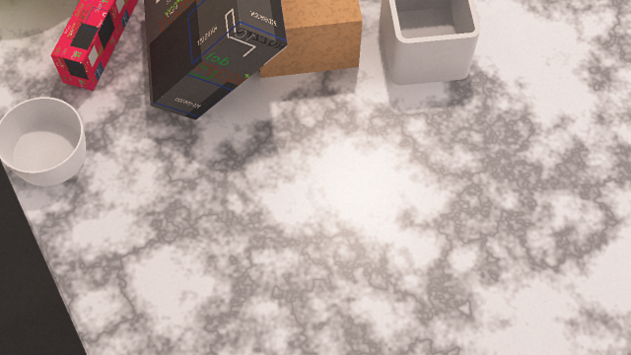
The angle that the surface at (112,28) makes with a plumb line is 0 degrees.
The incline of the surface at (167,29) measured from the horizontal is 48 degrees.
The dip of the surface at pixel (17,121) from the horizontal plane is 81 degrees.
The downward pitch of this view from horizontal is 63 degrees.
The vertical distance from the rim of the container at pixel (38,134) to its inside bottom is 2.8 cm.
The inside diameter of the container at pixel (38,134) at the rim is 6.2 cm.
